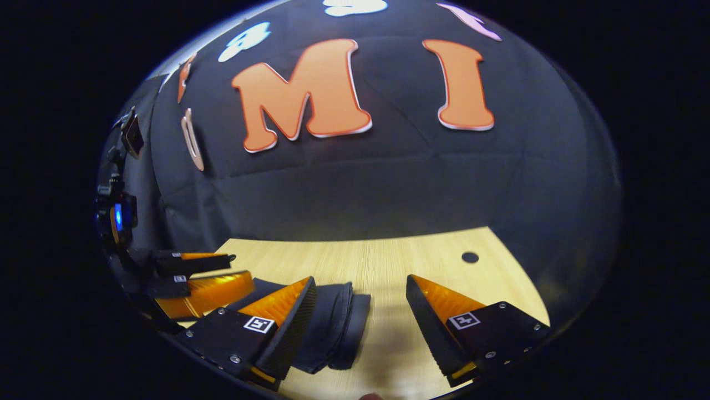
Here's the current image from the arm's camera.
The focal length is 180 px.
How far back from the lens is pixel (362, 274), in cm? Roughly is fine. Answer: 44cm.
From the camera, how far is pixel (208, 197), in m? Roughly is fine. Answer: 0.60m.
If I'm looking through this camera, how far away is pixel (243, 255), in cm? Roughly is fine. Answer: 58cm.
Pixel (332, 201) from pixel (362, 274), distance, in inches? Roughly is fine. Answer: 10in.
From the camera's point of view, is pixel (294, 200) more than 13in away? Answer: Yep.
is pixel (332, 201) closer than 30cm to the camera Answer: Nope.
